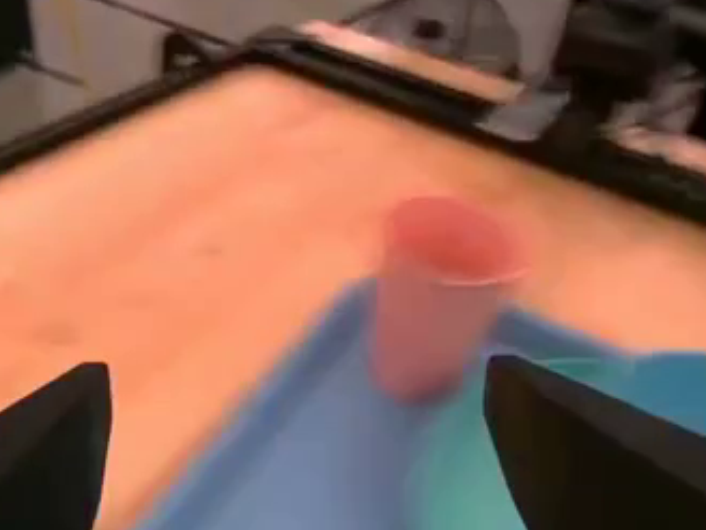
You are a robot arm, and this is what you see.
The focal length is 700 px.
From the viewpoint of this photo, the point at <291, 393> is 16.7 in away.
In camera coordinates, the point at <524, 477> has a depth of 4.0 in.
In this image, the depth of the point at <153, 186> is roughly 22.7 in.
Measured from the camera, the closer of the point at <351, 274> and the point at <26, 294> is the point at <26, 294>.
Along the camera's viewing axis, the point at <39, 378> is 15.6 in out.
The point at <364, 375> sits 17.8 in from the camera.
